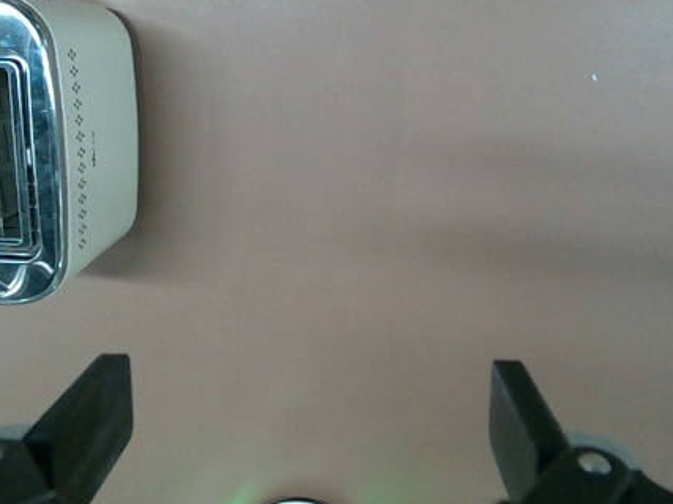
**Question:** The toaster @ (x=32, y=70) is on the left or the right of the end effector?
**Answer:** left

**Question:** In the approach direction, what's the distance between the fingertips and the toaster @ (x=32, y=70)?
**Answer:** 11.8 in

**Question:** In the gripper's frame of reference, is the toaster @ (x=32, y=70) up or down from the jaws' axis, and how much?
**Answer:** 4.2 in up

